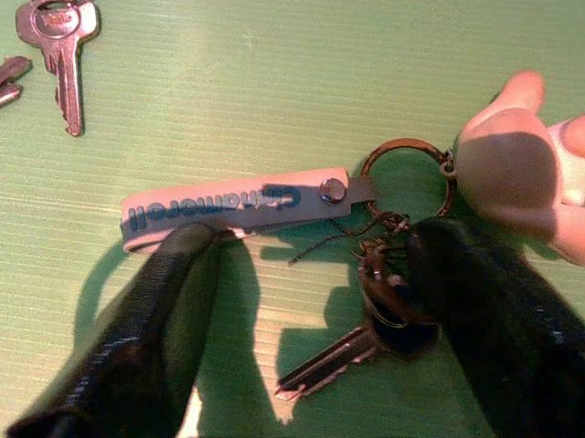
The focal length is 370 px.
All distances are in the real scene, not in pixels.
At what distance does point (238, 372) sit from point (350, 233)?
50 millimetres

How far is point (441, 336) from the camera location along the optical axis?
0.10 metres

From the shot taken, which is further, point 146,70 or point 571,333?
point 146,70

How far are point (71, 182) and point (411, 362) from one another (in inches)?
4.50

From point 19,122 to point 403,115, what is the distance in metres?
0.13

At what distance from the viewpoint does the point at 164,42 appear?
129 millimetres

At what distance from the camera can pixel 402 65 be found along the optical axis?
125 millimetres

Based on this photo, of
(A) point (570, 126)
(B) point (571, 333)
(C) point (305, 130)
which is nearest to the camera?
(B) point (571, 333)

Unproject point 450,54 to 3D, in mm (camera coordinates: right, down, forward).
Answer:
(55, -56, 126)

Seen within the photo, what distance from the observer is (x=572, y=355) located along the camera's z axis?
5.5cm

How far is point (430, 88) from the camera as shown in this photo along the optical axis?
0.12 meters

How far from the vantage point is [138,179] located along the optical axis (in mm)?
116

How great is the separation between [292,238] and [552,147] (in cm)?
7.0

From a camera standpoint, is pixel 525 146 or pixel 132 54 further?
pixel 132 54

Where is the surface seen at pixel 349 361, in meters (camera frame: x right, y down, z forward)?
(0.016, 0.039, 0.098)

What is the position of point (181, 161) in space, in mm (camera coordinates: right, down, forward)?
(-35, -18, 118)

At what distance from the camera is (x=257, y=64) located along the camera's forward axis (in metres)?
0.13

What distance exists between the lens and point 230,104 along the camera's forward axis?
123 mm

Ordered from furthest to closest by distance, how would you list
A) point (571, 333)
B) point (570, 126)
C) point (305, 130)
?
1. point (305, 130)
2. point (570, 126)
3. point (571, 333)

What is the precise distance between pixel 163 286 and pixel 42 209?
0.07 m

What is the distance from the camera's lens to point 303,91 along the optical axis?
4.86 inches

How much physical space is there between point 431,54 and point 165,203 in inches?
4.00
